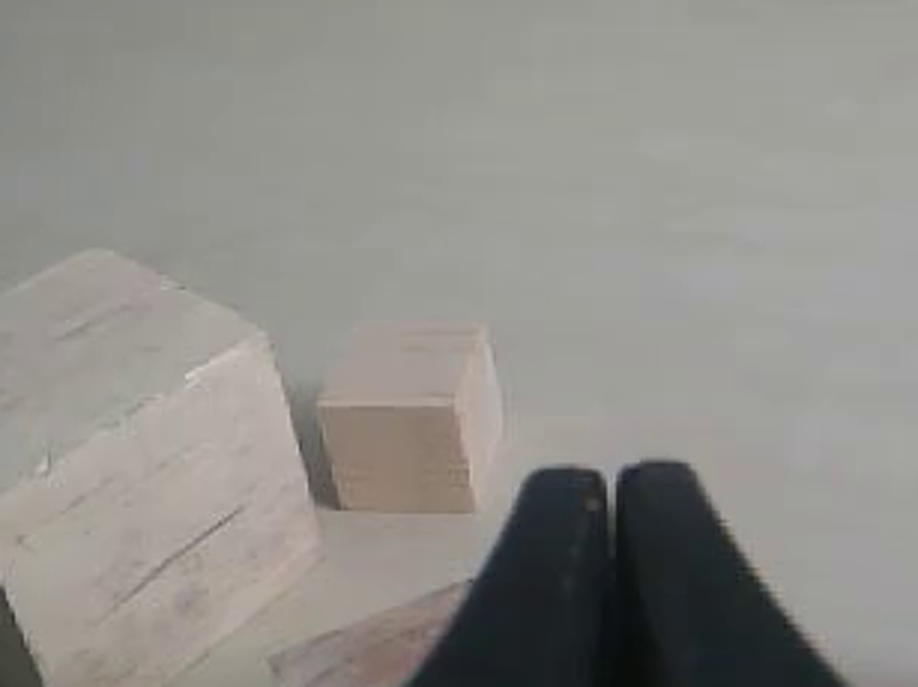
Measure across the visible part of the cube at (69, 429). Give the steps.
True size ~ 10.7 cm
Edge pixels: (0, 293), (189, 663)
Size in pixels = sqrt((189 - 0)**2 + (663 - 293)**2) = 415 px
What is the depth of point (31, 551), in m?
0.341
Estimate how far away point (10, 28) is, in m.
0.784
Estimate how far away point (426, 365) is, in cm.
40.9
